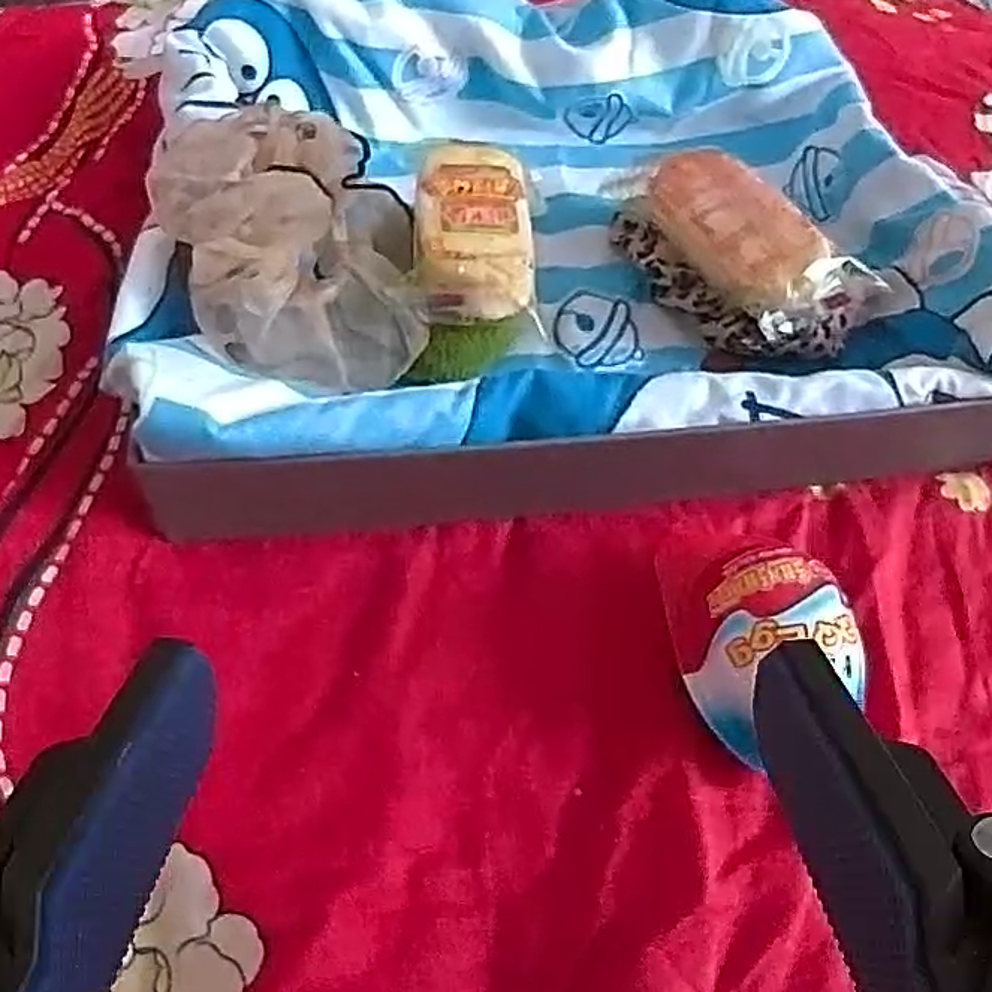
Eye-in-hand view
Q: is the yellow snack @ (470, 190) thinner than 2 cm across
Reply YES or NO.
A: NO
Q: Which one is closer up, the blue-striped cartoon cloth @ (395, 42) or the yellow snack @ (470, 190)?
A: The closer one is the yellow snack.
